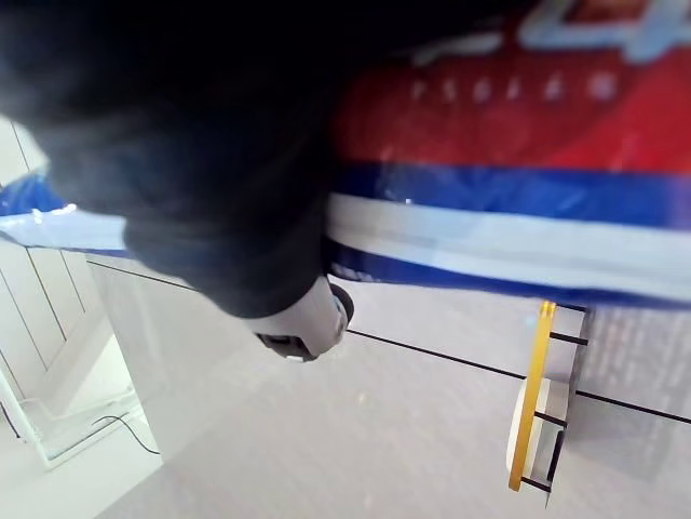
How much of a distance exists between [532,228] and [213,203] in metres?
0.058

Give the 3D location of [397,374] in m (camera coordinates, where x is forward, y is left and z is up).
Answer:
(0.549, -0.104, -0.172)

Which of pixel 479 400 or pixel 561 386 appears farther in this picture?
pixel 479 400

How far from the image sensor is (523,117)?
5.2cm

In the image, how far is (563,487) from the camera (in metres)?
0.453

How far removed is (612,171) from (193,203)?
6.9cm

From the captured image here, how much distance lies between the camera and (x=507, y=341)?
43.2 cm

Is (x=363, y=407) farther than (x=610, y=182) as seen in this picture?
Yes

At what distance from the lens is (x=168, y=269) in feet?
0.261

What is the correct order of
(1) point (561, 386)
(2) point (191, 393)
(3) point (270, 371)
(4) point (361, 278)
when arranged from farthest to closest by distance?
(2) point (191, 393) → (3) point (270, 371) → (1) point (561, 386) → (4) point (361, 278)

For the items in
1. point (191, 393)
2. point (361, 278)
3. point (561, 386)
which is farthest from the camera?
point (191, 393)

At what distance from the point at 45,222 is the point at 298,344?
0.114 meters

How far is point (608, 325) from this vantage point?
0.364m

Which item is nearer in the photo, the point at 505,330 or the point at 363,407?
the point at 505,330

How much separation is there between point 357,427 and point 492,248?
0.660 metres

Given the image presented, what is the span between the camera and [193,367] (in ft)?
3.103

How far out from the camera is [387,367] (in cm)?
55.7

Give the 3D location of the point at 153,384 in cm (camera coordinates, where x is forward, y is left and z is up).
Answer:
(115.7, 64.0, -39.5)

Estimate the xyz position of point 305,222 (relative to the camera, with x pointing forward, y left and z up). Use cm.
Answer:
(7.5, 0.7, 1.1)

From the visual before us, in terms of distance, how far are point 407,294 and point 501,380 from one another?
0.172 meters

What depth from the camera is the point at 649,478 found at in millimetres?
387

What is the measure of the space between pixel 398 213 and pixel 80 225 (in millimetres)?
112

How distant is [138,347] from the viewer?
1.123 m
